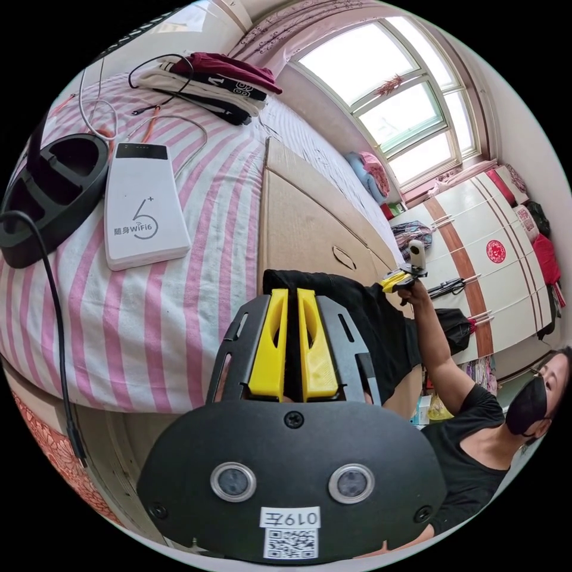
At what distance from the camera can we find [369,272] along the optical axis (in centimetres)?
80.3

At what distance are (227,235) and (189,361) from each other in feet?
0.82

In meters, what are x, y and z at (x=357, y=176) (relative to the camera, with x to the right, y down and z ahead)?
(1.267, -2.091, 2.457)

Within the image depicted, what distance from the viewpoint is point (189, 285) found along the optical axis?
9.35 inches

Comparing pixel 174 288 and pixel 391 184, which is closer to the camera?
pixel 174 288

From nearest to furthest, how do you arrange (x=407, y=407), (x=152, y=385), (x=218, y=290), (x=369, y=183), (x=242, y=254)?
(x=152, y=385), (x=218, y=290), (x=242, y=254), (x=407, y=407), (x=369, y=183)

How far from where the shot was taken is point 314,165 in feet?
3.33

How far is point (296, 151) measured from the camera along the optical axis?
0.88 metres

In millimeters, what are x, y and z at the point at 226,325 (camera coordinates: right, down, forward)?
(-102, 55, 264)

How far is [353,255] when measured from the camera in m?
0.72

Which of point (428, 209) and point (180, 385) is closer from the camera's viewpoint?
point (180, 385)

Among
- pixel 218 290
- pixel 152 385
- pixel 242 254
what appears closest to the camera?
pixel 152 385

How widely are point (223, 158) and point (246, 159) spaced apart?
0.350 feet

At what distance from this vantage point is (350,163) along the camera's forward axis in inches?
99.44

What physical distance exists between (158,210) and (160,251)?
76 millimetres

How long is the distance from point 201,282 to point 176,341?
103mm

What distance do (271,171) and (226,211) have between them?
1.024ft

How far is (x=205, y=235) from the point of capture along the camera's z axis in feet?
0.94

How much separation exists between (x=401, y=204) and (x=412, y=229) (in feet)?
3.73

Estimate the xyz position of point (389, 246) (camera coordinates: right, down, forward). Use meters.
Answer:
(1.357, -0.594, 1.942)

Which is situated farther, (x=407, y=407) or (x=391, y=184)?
(x=391, y=184)

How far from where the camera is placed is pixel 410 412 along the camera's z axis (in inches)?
30.19

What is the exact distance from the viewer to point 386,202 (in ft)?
12.33
